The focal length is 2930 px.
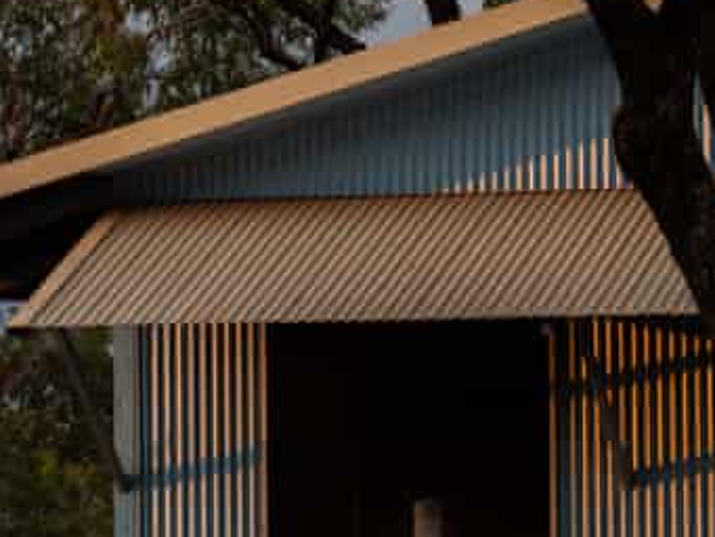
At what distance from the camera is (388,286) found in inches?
705

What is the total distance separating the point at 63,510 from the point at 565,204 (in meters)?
38.2

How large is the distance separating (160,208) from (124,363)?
1.05 meters

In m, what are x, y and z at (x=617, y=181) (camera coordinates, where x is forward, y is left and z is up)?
(18.74, -1.67, 0.56)

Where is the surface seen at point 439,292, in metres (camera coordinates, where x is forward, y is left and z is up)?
(17.67, -0.49, -0.15)

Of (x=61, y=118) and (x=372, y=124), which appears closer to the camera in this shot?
(x=372, y=124)

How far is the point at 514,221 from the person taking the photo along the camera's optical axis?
18488 millimetres

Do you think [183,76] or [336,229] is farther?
[183,76]

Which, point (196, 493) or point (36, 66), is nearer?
point (196, 493)

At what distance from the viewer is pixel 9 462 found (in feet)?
174

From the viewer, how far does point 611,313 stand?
16.9 m

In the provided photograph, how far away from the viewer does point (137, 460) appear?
19326 millimetres

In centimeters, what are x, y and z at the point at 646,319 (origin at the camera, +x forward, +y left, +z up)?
(1856, -184, -33)

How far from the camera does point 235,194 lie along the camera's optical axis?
19478mm

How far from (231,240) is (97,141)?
42.8 inches

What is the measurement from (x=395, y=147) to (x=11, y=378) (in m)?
23.5

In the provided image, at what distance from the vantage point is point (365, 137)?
760 inches

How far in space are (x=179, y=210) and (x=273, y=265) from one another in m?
1.24

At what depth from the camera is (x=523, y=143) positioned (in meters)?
19.0

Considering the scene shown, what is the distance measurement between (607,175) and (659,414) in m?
1.58

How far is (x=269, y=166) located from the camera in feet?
63.9
